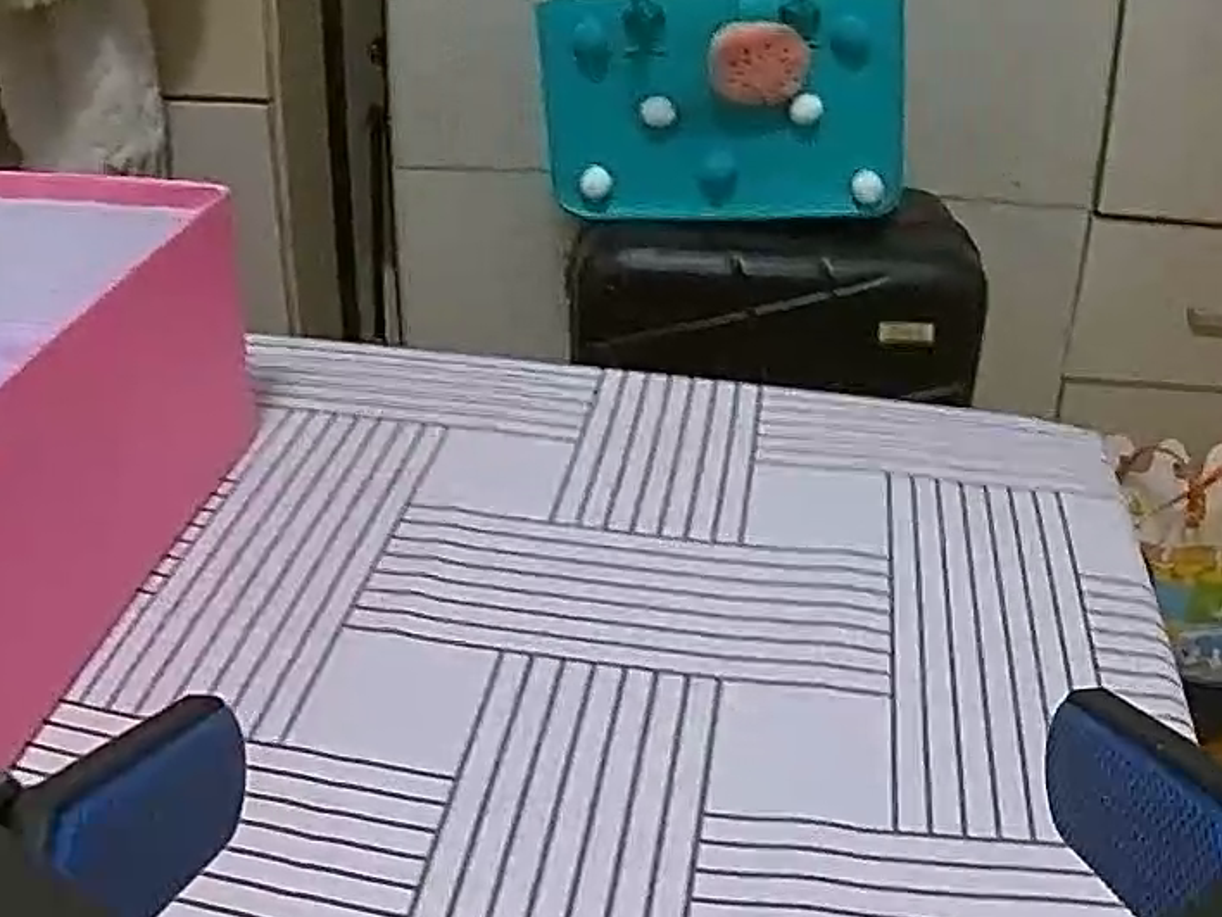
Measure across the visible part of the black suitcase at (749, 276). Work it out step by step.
Physical span ≈ 34.7 cm
Edge pixels: (568, 257), (985, 303)
Apparent span = √((985 - 568)² + (303 - 257)²) = 420 px
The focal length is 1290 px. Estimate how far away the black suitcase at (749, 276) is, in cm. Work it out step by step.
Distance = focal length · physical span / apparent span = 1290 · 34.7 / 420 = 106.6 cm
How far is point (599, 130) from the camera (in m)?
1.033
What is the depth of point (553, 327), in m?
1.313
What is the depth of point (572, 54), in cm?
99.9
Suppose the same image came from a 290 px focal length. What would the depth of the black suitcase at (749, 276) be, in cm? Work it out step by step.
Distance = focal length · physical span / apparent span = 290 · 34.7 / 420 = 24.0 cm
